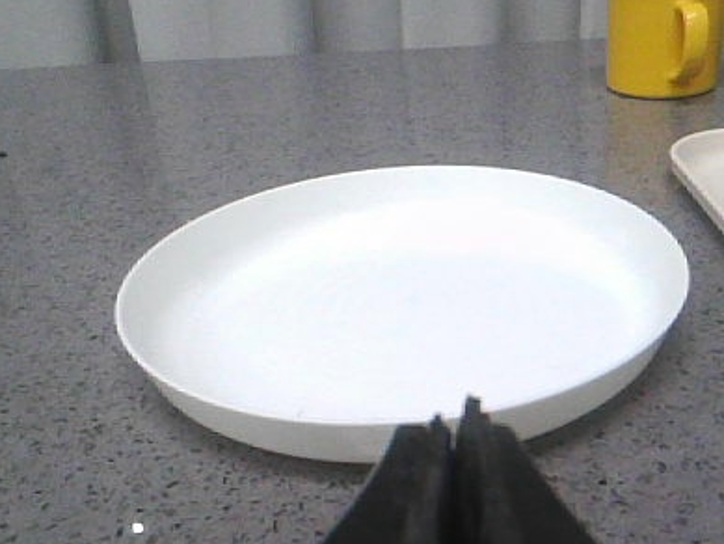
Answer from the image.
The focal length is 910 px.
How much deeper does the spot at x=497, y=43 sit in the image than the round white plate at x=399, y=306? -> 39.2cm.
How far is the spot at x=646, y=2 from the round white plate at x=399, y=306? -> 29.8cm.
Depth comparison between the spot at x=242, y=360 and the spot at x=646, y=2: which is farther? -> The spot at x=646, y=2.
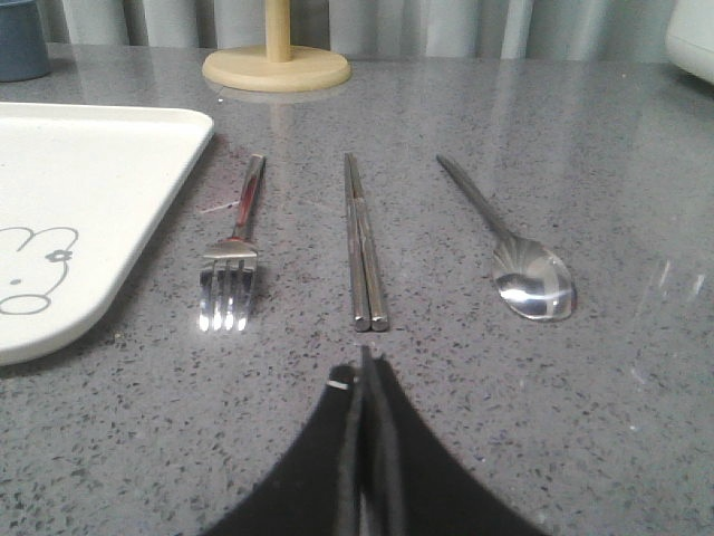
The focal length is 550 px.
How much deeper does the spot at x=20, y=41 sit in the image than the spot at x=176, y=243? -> 22.6cm.
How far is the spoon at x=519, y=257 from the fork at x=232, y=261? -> 14.0cm.
